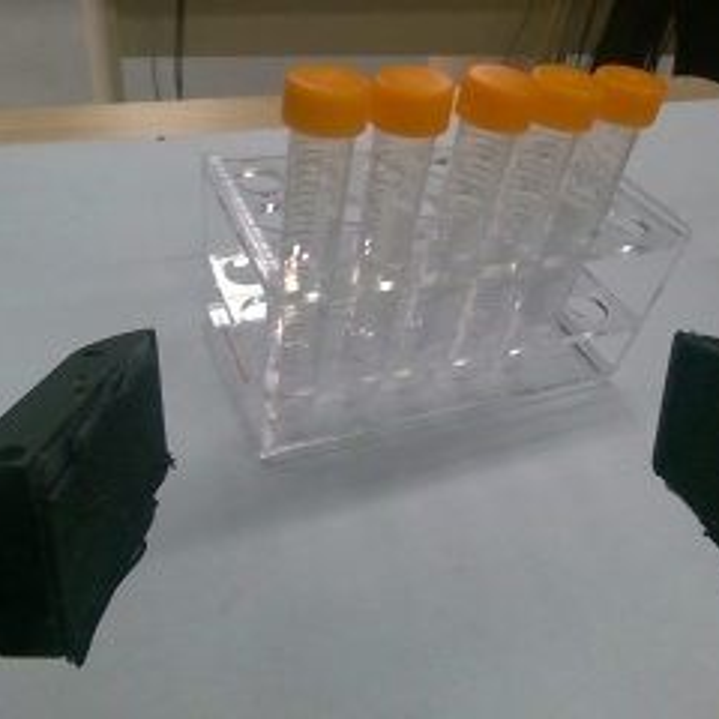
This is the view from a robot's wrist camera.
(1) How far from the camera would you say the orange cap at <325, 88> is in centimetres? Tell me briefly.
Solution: Estimated at 14.9 cm.
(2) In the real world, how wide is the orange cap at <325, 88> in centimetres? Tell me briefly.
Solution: Around 2.0 cm across.
